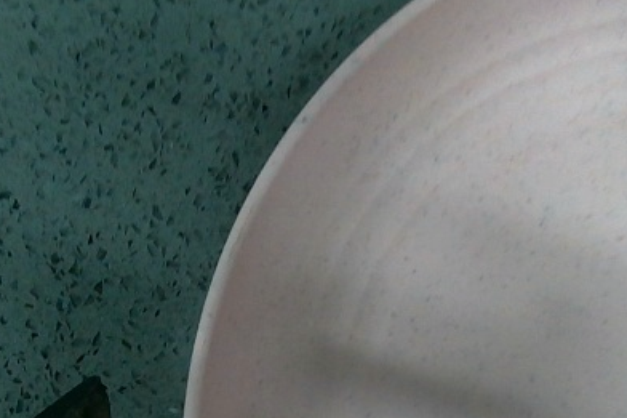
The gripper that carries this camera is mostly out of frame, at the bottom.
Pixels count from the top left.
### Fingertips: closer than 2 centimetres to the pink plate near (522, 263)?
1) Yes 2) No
2)

